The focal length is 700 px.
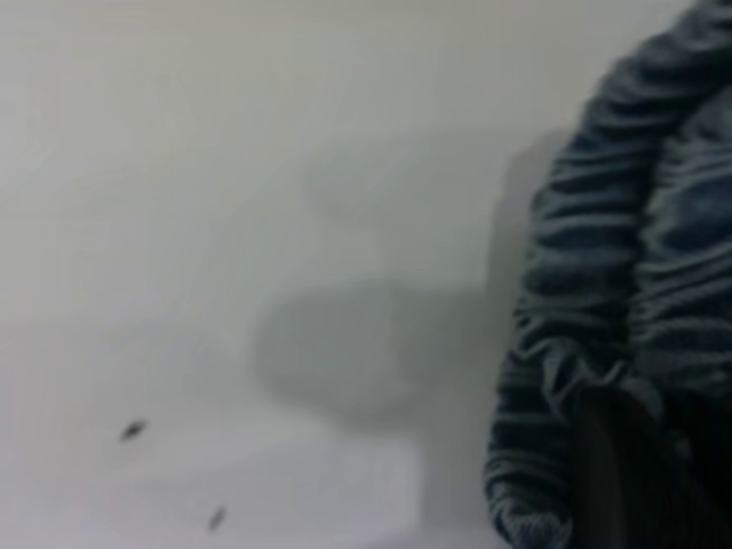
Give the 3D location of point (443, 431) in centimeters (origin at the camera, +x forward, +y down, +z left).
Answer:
(16.5, 3.5, -1.6)

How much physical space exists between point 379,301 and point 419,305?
0.033 ft

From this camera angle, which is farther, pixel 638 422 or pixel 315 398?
pixel 315 398

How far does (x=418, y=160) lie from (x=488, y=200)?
2.2cm

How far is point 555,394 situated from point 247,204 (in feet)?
0.305

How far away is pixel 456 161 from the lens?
0.611 feet

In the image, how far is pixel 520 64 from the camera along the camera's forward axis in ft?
0.641

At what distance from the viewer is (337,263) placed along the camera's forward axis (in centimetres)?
17.8

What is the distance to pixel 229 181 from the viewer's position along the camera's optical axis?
18.4 centimetres

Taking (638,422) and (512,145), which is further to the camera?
(512,145)

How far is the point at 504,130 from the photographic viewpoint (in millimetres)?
189

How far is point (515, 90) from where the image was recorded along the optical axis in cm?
19.3

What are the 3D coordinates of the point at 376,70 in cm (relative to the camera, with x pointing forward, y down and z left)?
(19.5, -5.9, -0.1)

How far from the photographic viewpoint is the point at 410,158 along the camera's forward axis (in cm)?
18.7

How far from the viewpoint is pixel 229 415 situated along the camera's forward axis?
0.546ft

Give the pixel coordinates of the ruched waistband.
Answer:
(617, 251)

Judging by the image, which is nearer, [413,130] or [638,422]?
[638,422]

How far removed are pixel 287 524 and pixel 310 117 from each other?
10.4 centimetres
